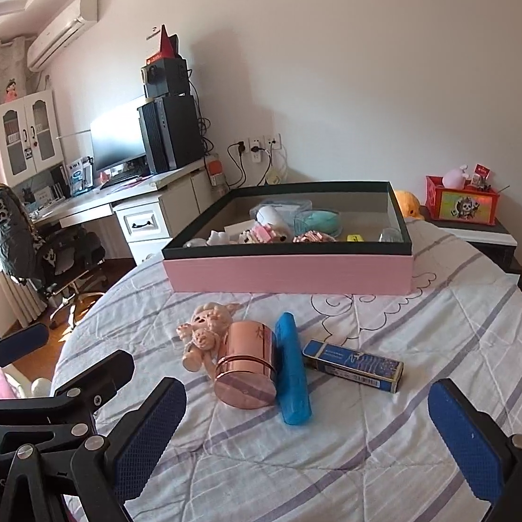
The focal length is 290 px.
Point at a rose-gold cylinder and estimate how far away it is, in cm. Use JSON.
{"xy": [246, 368], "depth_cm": 18.4}
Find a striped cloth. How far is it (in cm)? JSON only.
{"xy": [358, 495], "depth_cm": 13.8}
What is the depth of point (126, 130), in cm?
121.4
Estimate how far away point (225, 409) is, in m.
0.200
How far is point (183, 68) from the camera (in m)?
1.006
